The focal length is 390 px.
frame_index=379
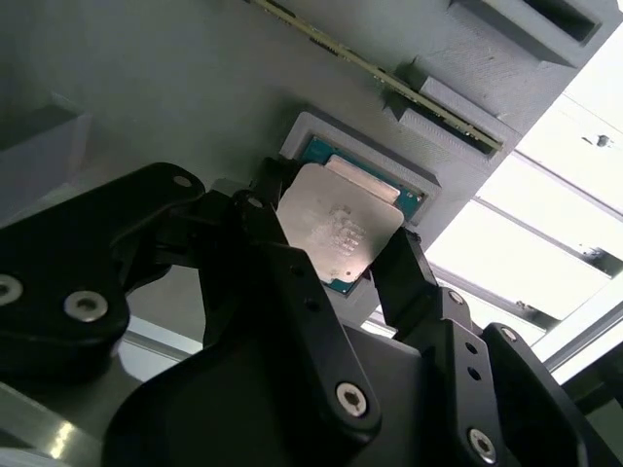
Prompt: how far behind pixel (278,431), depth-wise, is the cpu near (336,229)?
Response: 8.0 centimetres

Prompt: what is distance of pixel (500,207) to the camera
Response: 16.1 centimetres

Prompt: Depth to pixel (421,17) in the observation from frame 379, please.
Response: 12.0 centimetres

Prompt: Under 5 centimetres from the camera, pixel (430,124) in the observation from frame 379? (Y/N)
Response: N

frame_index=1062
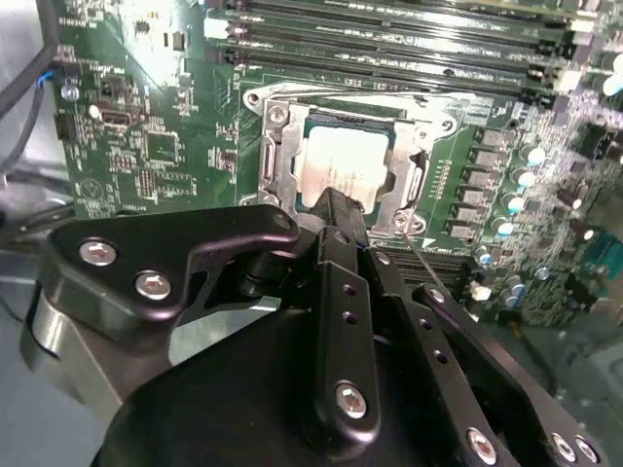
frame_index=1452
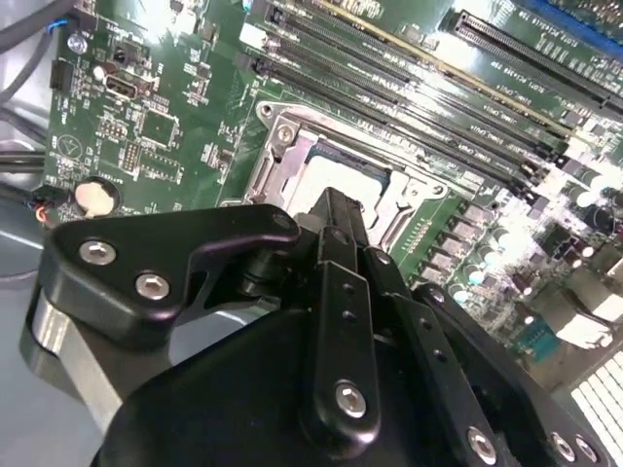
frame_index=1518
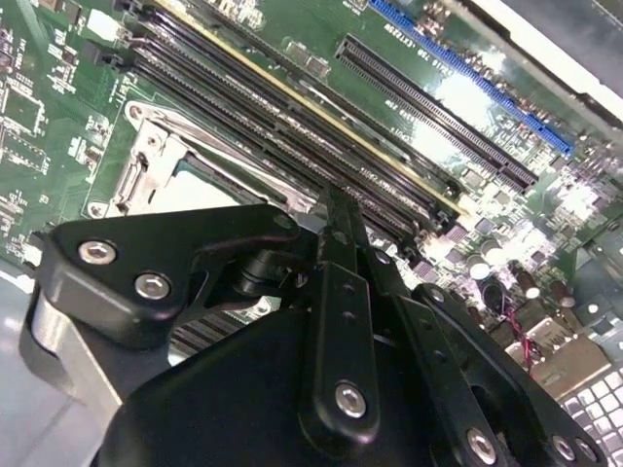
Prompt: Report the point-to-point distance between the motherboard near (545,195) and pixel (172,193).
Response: 15.9 centimetres

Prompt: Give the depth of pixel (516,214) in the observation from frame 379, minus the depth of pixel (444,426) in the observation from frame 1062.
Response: 9.5 centimetres

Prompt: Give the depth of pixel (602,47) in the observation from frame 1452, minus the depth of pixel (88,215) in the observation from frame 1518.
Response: -2.9 centimetres

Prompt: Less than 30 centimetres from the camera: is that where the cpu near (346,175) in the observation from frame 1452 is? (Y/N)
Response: Y

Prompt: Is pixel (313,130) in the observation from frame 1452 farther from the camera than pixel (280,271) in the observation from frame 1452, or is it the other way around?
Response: Pixel (313,130) in the observation from frame 1452

